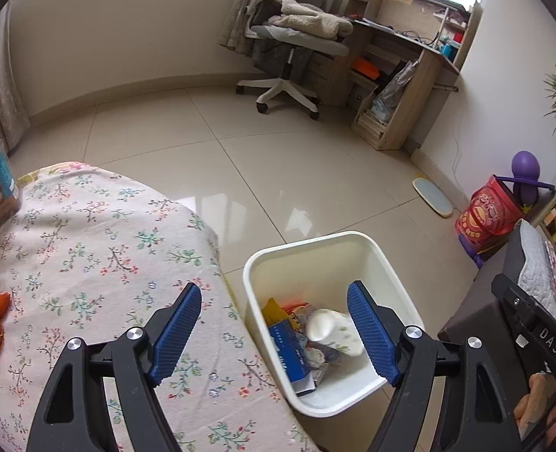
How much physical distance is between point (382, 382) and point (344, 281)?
0.218 meters

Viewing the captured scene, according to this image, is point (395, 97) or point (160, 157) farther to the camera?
point (395, 97)

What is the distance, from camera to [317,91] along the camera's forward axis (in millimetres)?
1497

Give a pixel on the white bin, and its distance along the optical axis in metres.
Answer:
(317, 248), 0.345 metres

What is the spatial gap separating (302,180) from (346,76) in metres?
1.160

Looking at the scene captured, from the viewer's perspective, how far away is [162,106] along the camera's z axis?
3.508 ft

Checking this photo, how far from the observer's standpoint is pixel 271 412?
0.592ft

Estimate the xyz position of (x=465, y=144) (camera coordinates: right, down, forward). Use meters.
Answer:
(1.086, -0.471, 0.954)

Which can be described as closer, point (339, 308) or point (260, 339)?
point (260, 339)

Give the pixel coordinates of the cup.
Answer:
(334, 333)

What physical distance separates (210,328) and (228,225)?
0.457 meters

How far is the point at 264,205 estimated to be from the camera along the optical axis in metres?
0.744

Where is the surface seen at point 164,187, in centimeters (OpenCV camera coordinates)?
(-37.5, -12.9, 70.3)

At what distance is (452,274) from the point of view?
741 mm

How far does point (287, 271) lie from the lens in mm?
353

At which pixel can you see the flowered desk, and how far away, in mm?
(90, 240), 246 mm

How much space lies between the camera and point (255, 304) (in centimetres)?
25.3

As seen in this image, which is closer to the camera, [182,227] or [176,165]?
[182,227]

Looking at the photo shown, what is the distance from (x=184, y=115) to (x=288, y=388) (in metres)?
1.208

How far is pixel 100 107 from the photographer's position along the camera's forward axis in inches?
38.58
